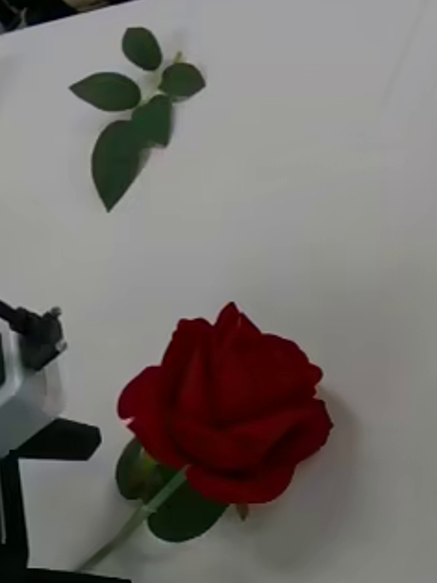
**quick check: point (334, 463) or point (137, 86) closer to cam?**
Point (334, 463)

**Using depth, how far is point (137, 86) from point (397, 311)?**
13.0 inches

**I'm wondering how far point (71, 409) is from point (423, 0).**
13.3 inches

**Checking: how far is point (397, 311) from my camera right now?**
14.2 inches

